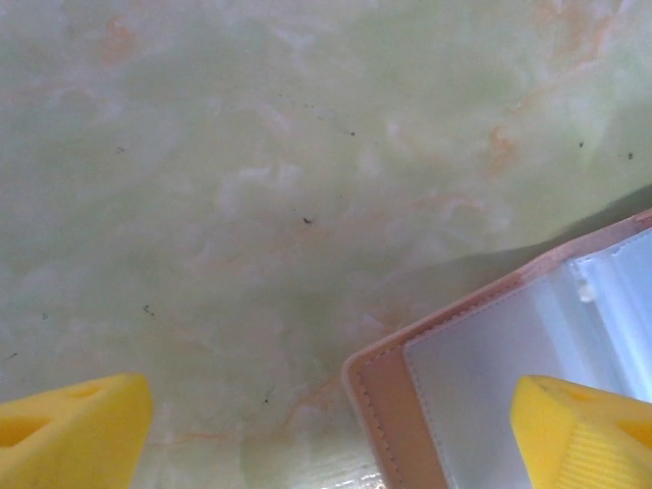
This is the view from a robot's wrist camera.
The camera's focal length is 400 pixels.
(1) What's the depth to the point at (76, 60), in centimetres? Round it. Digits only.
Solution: 12
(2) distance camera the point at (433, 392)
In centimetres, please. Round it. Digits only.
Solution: 12
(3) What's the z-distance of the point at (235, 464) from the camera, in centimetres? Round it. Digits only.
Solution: 11
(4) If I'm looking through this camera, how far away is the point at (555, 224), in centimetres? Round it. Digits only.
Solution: 13
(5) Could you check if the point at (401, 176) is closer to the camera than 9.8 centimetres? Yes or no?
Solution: no
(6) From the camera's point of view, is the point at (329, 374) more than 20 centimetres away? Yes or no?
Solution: no
